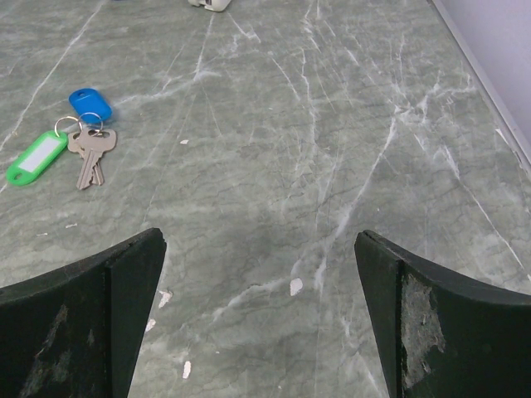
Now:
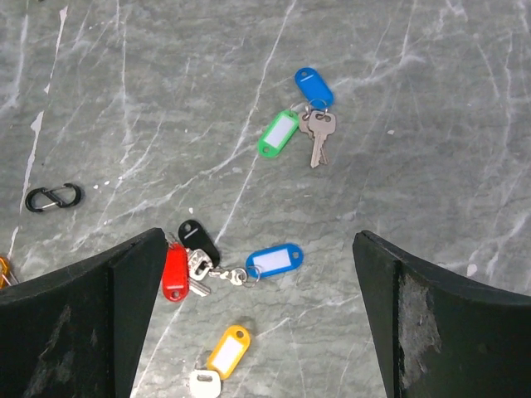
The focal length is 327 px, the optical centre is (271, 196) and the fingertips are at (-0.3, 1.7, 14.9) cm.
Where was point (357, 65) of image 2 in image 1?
[146, 83]
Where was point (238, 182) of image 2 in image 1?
out of view
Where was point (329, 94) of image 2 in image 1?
[108, 109]
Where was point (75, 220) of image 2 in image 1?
out of view
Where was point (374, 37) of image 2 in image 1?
[166, 59]
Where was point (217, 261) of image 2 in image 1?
out of view
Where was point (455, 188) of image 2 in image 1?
[264, 191]
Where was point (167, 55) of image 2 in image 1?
out of view
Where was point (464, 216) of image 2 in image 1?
[278, 222]
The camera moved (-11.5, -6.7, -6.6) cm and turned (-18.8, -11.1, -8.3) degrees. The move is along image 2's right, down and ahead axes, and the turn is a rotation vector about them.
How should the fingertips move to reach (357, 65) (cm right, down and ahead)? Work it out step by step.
In image 1: (146, 83)
Lens distortion: small
Corrected for the turn = (146, 83) rotated by (18.8, 11.1, 8.3) degrees = (226, -63)
Parallax in x = 226 - 357 = -131 px
Pixels from centre = 226 - 271 = -45 px
Depth = (focal length * move right - pixels from centre * move ahead) / parallax = (327 * (-11.5) - (-45) * (-6.6)) / (-131) = (-3760.5 - 297) / (-131) = -4057.5 / (-131) = 31.0 cm
Right of the camera = (x - centre x) * depth / focal length = (357 - 271) * 31.0 / 327 = 8.2 cm
Down from the camera = (y - centre y) * depth / focal length = (65 - 196) * 31.0 / 327 = -12.4 cm
From the fingertips = (right, down, depth) - fingertips = (8.2, -12.4, 31.0) - (-0.3, 1.7, 14.9) = (8.5, -14.1, 16.1) cm
Between the fingers? no
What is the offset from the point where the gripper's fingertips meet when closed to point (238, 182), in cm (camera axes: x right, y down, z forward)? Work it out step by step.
In image 1: out of view, so can't triangulate
Depth by eye: about 29.2 cm
Right of the camera = (x - centre x) * depth / focal length = (238 - 271) * 29.2 / 327 = -2.9 cm
Down from the camera = (y - centre y) * depth / focal length = (182 - 196) * 29.2 / 327 = -1.3 cm
From the fingertips = (right, down, depth) - fingertips = (-2.9, -1.3, 29.2) - (-0.3, 1.7, 14.9) = (-2.6, -3.0, 14.3) cm
Between the fingers? no
